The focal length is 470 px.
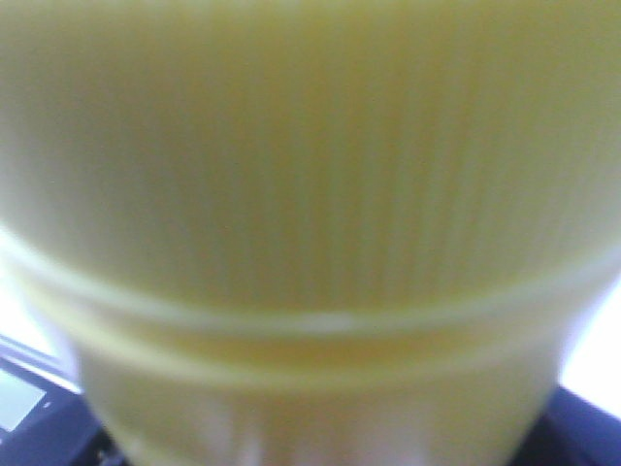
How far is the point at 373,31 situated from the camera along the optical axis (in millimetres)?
61

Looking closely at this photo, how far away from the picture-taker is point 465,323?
4.14 inches

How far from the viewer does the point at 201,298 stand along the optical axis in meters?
0.09

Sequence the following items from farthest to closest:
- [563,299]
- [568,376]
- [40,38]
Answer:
[568,376], [563,299], [40,38]

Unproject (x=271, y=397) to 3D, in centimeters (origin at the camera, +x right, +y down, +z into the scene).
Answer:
(-0.6, 2.4, 6.7)

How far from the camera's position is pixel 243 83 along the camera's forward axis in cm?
6.8

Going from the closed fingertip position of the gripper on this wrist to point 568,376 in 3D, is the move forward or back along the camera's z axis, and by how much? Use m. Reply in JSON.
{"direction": "forward", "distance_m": 0.060}

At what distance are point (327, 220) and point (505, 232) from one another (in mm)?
48

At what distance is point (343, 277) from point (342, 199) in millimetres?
13

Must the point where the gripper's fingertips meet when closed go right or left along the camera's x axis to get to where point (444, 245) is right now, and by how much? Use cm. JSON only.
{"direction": "right", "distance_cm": 2.3}

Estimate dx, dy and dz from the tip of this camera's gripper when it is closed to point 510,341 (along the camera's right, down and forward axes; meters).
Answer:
(0.050, -0.002, 0.005)

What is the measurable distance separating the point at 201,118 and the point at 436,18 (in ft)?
0.12

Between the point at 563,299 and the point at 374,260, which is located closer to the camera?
the point at 374,260

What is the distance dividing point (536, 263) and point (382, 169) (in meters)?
0.07

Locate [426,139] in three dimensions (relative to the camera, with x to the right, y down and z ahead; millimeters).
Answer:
(17, -13, 73)

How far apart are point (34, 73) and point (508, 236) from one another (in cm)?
9.4

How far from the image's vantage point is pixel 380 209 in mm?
76

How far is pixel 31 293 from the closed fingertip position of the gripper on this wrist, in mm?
74

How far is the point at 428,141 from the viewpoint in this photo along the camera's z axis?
7.3 centimetres

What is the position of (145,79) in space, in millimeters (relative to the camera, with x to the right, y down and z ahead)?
(-24, -21, 69)

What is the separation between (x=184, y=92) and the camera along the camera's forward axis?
0.07 metres

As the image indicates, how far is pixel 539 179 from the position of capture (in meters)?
0.10

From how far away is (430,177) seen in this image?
0.08 metres

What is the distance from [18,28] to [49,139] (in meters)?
0.02

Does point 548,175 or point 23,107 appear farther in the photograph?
point 548,175

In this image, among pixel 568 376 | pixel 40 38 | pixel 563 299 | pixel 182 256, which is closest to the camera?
pixel 40 38

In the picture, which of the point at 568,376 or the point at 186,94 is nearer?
the point at 186,94
